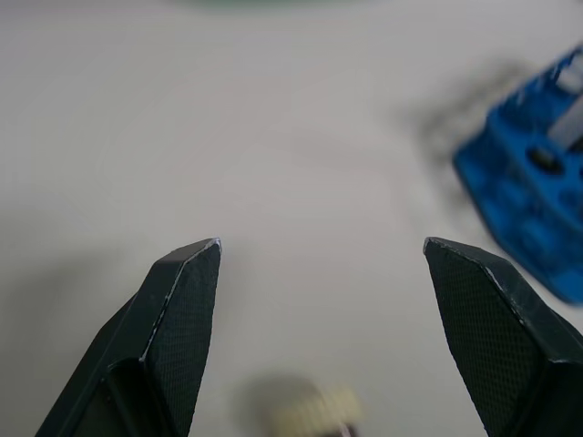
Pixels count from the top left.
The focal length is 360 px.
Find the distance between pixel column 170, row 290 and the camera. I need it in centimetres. It's 6.8 centimetres away.
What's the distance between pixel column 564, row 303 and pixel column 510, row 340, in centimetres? Estimated: 21.4 centimetres.
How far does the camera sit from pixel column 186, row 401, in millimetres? About 71 millimetres.
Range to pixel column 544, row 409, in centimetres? I'd estimate 5.9 centimetres.
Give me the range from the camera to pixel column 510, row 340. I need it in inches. It's roughly 2.6 inches from the lens.
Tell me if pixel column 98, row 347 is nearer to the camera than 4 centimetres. nope
